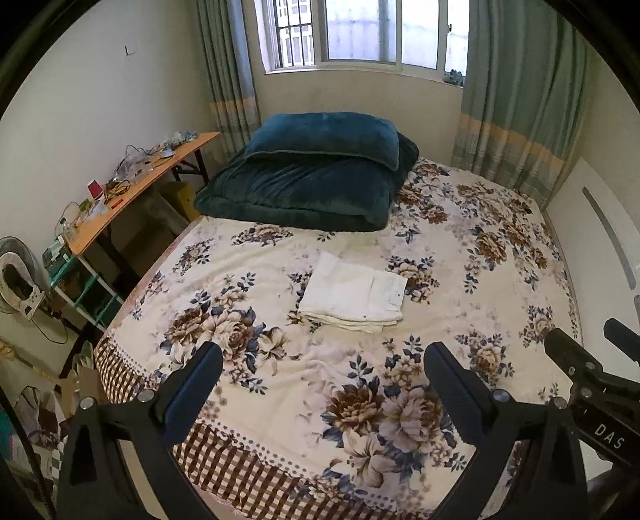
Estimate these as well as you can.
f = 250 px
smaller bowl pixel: Not in the image
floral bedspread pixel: column 461, row 256
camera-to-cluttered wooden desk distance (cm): 95.8
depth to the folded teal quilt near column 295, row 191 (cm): 90.0
